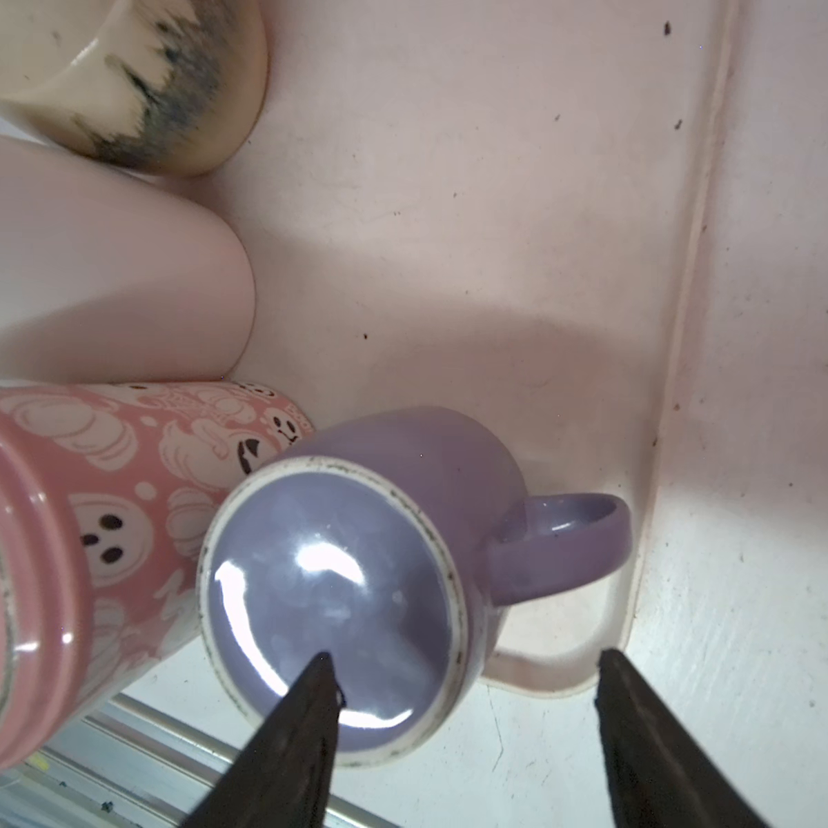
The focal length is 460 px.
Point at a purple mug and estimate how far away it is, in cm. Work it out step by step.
Location: (377, 544)
Edge pixels: (292, 448), (483, 663)
Span in the image = √((483 - 292)² + (663 - 448)²) = 288 px
Actual span ≈ 6.8 cm
Distance = focal length · actual span / span in the image = 460 · 6.8 / 288 = 10.9 cm
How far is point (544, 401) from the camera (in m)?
0.182
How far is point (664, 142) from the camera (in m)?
0.165
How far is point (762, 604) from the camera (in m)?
0.172
